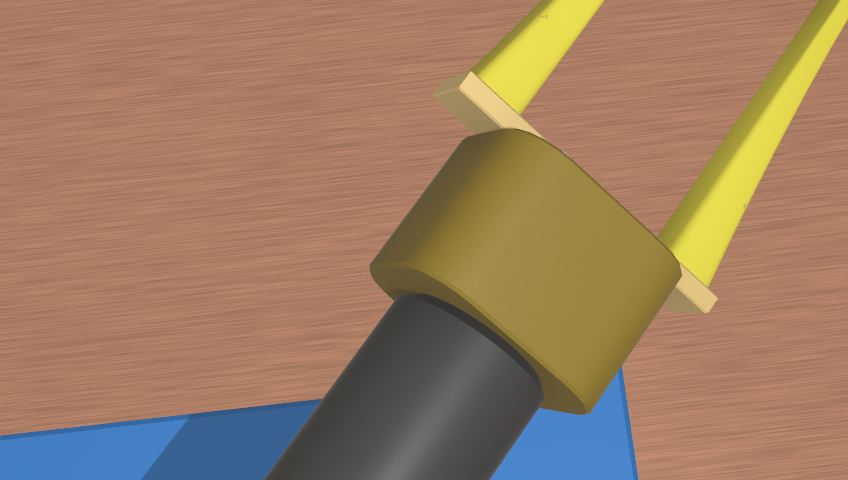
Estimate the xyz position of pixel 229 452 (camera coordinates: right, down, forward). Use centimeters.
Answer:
(-6.7, 7.4, 51.2)

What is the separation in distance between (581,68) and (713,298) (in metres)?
1.072

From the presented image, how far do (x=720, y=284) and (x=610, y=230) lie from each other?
1.060 meters

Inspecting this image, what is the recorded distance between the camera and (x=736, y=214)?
0.400 m

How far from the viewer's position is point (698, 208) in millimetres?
397

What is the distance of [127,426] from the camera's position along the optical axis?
20.25 inches

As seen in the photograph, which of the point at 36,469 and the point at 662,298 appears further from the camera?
the point at 36,469

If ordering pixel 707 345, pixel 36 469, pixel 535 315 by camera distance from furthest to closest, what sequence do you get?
pixel 707 345
pixel 36 469
pixel 535 315

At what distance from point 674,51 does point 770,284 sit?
9.75 inches

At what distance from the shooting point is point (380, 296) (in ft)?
4.577

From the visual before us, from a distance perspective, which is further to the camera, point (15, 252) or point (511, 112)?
point (15, 252)

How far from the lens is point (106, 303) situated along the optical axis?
139.4 centimetres

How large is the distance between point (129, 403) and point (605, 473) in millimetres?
928

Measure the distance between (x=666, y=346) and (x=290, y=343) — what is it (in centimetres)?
35.2

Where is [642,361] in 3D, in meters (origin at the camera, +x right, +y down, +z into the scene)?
(0.204, 0.114, 1.380)

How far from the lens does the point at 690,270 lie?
0.393 m

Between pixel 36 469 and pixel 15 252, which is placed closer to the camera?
pixel 36 469

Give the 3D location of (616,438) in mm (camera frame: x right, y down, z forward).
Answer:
(67, 69, 513)

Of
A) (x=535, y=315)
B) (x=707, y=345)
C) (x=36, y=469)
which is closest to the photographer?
(x=535, y=315)

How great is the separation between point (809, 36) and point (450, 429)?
0.522 ft

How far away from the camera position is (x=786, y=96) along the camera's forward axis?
16.06 inches

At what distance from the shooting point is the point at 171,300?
1.395 m

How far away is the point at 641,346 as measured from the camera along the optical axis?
1.383 meters
